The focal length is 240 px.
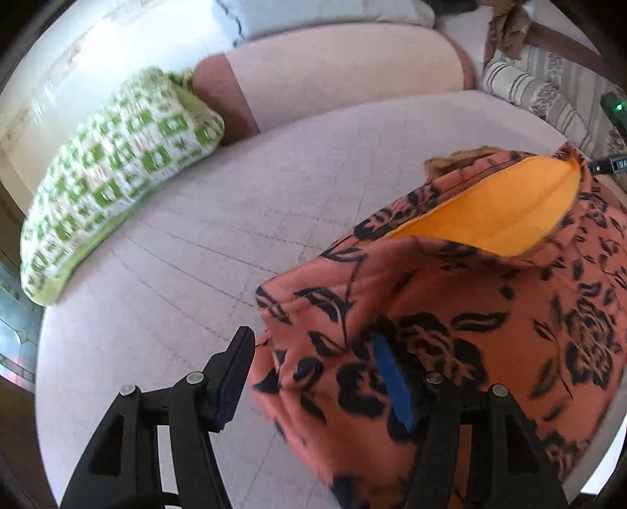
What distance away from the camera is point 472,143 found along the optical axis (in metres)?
0.257

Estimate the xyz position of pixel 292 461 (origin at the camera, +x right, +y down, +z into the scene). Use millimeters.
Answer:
(-12, 122, 115)

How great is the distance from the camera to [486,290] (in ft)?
0.405

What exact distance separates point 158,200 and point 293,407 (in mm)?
394

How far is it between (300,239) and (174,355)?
15.7 cm

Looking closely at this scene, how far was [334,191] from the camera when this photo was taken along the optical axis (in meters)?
0.253

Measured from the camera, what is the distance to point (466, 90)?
44.1 cm

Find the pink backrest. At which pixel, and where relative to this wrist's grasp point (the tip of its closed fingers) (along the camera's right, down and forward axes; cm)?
(345, 74), offset (7.5, -45.7, 27.5)

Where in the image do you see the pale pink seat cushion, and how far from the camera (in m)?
(235, 219), 0.260 m

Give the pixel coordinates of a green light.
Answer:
(618, 108)

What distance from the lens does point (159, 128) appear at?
0.914 ft

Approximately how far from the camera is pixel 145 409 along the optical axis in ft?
0.191

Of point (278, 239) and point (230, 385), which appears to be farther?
point (278, 239)

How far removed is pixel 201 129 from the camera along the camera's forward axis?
12.33 inches

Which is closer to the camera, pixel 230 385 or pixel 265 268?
pixel 230 385

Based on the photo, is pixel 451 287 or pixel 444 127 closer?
pixel 451 287

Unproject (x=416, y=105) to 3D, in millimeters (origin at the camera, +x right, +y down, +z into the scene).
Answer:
(214, -328, 378)

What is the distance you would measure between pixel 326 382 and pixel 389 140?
321mm

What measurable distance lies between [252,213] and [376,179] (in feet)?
0.473

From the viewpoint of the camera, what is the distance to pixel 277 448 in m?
0.122
